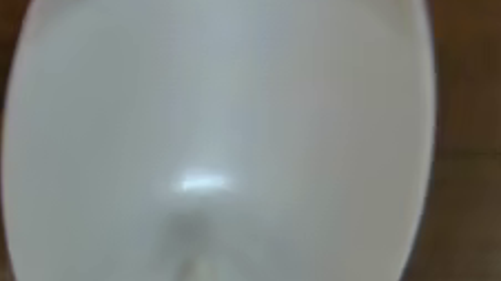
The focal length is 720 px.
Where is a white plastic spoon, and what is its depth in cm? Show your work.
Pixel: (222, 98)
Opposite edges: (5, 223), (415, 223)
Apparent span = 415 - 5 = 410 px
Actual span ≈ 3.8 cm
Distance = focal length · actual span / apparent span = 720 · 3.8 / 410 = 6.7 cm
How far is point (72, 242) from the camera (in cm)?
6.8
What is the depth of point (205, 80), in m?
0.063
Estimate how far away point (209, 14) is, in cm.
6.0
